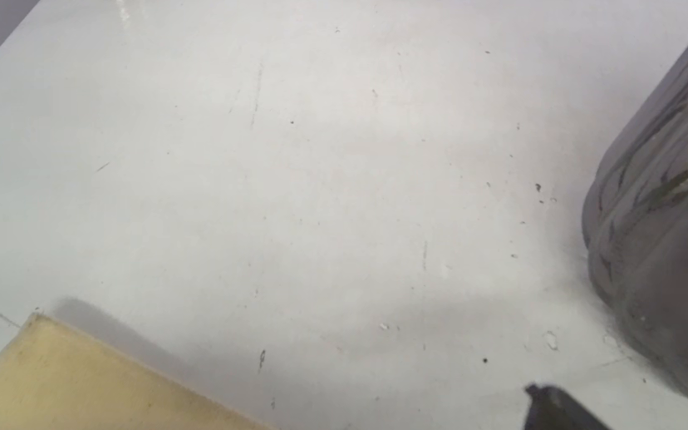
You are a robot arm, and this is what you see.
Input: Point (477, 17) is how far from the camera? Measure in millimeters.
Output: 310 millimeters.
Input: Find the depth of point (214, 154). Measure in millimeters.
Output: 255 millimeters.
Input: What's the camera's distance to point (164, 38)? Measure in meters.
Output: 0.308 meters.
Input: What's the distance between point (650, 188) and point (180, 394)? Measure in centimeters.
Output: 15.0 centimeters.
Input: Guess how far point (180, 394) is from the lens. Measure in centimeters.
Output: 18.3 centimeters.
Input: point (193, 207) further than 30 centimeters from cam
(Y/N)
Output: N.
